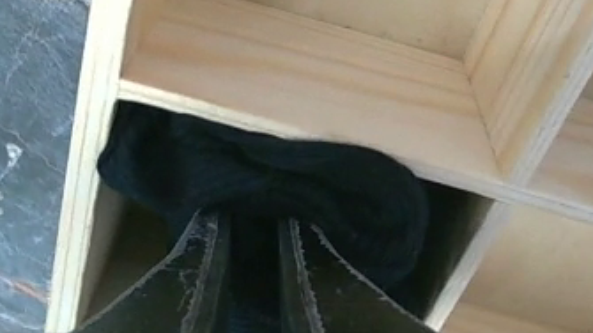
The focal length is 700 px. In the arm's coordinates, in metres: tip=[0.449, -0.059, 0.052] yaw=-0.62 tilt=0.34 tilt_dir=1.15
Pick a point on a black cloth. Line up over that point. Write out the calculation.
Black cloth: pixel (181, 165)
Where the gripper would land: (256, 211)
Offset right in the image ≈ -0.013 m
Offset up in the image ≈ 0.022 m
Image right, in the arm's axes = (cos(yaw), sin(yaw)) = (cos(-0.62), sin(-0.62)) = (0.814, -0.581)
Image up, in the arm's axes = (-sin(yaw), cos(yaw)) = (0.581, 0.814)
Move = offset right * image right + offset up * image up = -0.013 * (0.814, -0.581) + 0.022 * (0.581, 0.814) = (0.002, 0.025) m
Goal = tip + move = (0.449, -0.059) + (0.002, 0.025) = (0.451, -0.034) m
Length of the move = sqrt(0.002^2 + 0.025^2) = 0.025 m
Lined up before moving (within 0.02 m)? 0.025 >= 0.02, so no
